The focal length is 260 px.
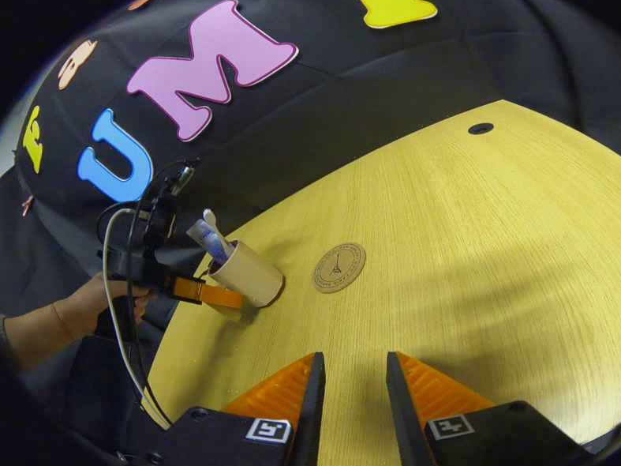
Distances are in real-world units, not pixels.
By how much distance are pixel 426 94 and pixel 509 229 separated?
17.14 inches

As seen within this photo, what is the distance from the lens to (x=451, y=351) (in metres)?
0.164

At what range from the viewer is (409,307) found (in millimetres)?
228

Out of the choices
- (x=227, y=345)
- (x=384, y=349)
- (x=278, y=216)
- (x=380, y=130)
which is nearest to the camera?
(x=384, y=349)

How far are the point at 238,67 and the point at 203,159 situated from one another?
28.7 cm

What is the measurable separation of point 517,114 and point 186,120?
2.406 ft

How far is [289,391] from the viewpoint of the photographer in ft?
0.327

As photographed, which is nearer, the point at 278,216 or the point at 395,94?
the point at 395,94

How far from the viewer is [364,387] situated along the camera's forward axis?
0.626 ft

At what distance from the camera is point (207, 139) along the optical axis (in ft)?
1.847

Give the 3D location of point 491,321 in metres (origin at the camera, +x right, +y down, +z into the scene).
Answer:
(0.148, 0.082, 0.158)

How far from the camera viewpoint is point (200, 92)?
461 mm

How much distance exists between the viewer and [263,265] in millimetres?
387

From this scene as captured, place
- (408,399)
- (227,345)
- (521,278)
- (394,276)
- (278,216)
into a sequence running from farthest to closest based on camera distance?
(278,216)
(227,345)
(394,276)
(521,278)
(408,399)

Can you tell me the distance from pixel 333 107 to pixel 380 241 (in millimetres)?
378

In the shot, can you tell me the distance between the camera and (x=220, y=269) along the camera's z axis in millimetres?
350

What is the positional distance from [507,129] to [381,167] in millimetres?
280

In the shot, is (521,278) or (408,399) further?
(521,278)

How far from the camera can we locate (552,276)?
0.137 meters

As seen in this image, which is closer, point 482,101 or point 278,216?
point 482,101

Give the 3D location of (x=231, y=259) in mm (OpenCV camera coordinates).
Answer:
(-115, 42, 353)

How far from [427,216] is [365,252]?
0.331 ft

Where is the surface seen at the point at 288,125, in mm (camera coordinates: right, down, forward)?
(-58, -286, 544)
